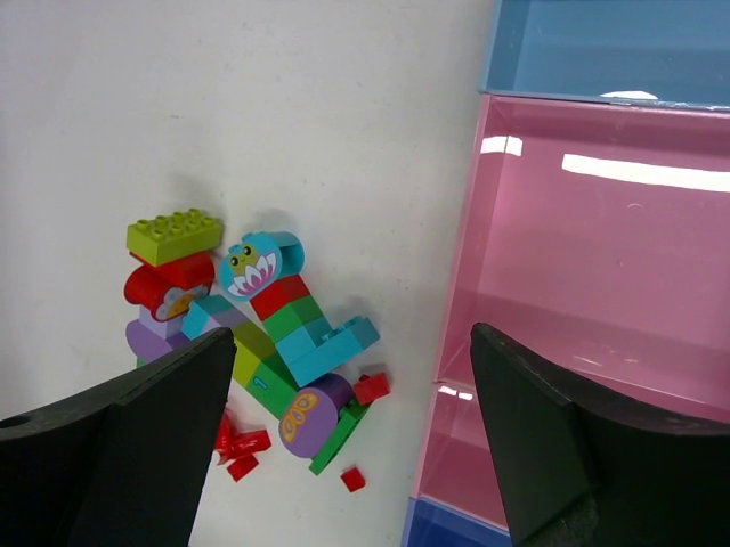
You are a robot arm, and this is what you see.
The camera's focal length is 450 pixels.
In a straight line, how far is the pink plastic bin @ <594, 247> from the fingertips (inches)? about 7.4 in
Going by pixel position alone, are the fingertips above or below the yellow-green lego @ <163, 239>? below
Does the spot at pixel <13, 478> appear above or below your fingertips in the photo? below
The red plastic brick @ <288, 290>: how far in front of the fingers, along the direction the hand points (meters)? about 0.126 m
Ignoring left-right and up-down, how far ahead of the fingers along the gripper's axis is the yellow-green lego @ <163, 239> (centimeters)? about 14.7 cm
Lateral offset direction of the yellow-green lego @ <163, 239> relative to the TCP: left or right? left
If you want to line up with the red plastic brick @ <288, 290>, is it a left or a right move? left
